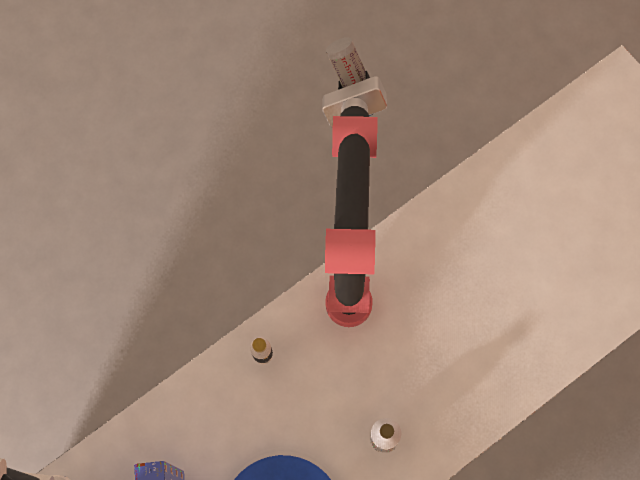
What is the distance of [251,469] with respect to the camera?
2.383m

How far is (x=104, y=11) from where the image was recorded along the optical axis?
11.416ft

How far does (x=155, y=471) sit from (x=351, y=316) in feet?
1.905

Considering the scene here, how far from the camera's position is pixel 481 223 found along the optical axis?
2544 mm

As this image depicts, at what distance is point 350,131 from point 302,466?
0.750 metres

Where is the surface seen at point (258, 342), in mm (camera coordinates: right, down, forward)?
(-132, 220, 2359)

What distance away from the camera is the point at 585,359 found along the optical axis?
8.046 ft

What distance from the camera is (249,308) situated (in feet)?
10.522

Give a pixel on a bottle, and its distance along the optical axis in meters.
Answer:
(385,435), 2.266 meters

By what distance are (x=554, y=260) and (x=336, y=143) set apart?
668mm

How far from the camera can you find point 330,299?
7.737 ft

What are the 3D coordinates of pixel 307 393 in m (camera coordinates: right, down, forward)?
(-0.028, 0.342, 2.444)

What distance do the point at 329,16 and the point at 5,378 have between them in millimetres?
1477

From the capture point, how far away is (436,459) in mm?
2399

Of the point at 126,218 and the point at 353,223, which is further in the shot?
the point at 126,218

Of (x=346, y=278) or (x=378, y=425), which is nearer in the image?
(x=346, y=278)

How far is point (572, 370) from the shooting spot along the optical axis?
8.026ft
